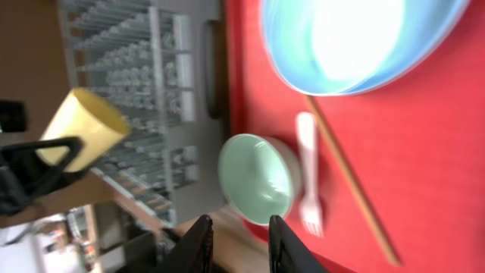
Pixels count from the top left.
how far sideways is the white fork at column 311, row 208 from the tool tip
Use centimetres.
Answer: Right 8.6 cm.
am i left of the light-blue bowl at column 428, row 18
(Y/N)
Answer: Y.
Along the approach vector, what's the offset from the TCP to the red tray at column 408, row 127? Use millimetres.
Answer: Around 136 mm.
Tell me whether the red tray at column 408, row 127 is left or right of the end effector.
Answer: Right.
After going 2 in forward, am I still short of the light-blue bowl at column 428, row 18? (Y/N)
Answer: Y.
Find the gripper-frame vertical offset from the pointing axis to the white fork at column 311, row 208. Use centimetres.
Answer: Down 13.5 cm.
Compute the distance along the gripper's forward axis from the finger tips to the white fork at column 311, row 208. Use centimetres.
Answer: Around 16.8 cm.
